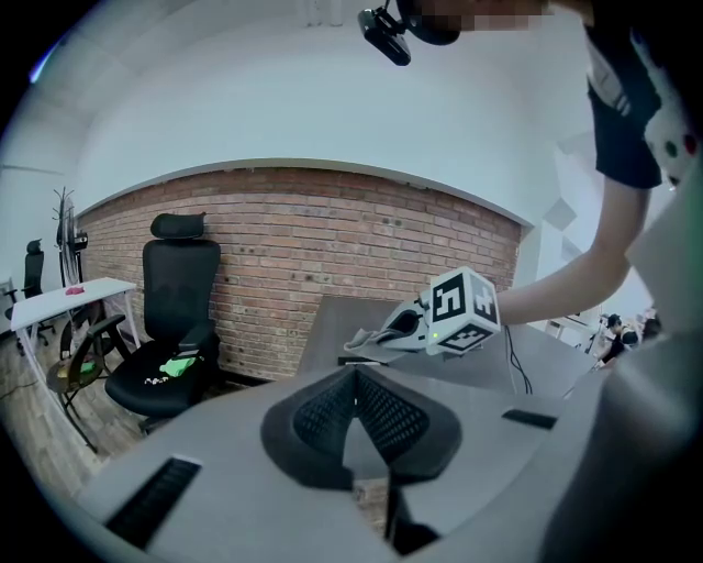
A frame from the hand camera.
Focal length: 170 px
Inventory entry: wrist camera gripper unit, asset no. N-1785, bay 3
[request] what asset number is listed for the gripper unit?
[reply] The gripper unit is listed as asset no. N-1785.
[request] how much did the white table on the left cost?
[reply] can't tell from a photo
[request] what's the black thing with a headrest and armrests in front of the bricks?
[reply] an office chair
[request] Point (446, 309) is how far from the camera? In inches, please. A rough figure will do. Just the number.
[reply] 7
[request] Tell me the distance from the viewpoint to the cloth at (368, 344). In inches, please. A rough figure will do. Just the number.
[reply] 11
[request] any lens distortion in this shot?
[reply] yes, strong fisheye with dark corners
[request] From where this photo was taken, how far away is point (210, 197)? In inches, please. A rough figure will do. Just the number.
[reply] 30
